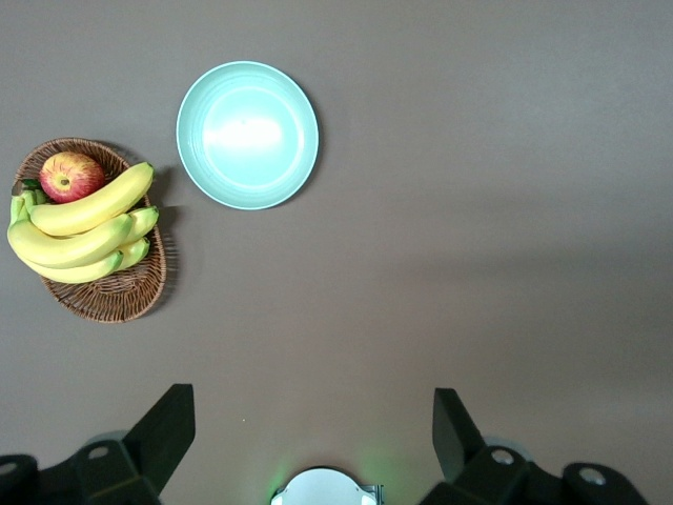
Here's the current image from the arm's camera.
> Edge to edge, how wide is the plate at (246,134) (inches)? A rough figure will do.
Looks like 8in.
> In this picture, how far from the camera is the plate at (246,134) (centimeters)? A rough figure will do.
The depth is 58cm.
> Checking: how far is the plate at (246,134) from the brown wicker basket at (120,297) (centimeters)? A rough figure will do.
Close to 33cm.
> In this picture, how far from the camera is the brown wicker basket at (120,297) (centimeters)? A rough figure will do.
The depth is 64cm.
